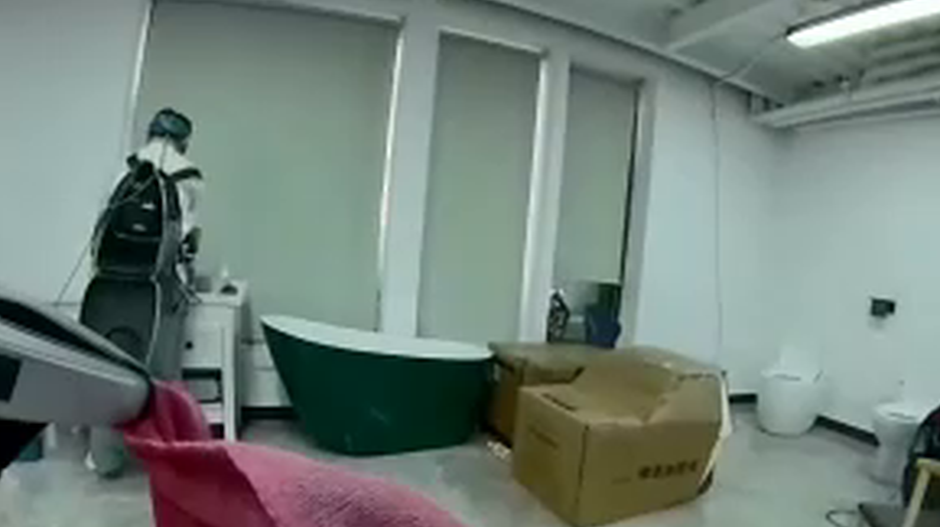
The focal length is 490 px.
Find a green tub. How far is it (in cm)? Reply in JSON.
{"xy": [372, 375], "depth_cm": 241.2}
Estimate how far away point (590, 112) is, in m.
3.635
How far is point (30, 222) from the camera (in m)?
2.258
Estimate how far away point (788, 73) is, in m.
3.661
